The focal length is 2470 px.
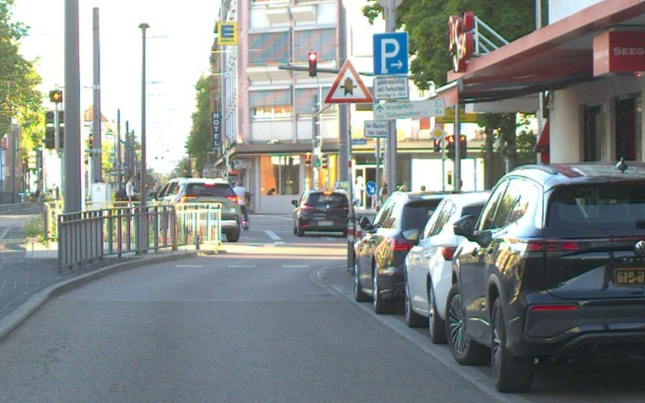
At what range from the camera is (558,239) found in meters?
17.4

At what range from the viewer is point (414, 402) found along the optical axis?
17691 mm

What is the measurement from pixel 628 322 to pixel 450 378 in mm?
3285

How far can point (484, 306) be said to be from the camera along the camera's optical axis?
20.5m

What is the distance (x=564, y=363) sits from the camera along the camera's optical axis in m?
17.8

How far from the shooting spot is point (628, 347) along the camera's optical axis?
17114 millimetres

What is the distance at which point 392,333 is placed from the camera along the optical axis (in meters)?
25.8

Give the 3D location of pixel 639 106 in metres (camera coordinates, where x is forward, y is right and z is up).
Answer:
(38.05, 4.84, 1.45)

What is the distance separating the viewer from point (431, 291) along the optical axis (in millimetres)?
26248

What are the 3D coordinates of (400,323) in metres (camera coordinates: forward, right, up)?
(27.61, 0.87, -1.36)

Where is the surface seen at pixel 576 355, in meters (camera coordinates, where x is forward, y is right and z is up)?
(17.10, 1.75, -1.05)

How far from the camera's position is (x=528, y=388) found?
17553mm

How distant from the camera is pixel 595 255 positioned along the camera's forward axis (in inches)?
668
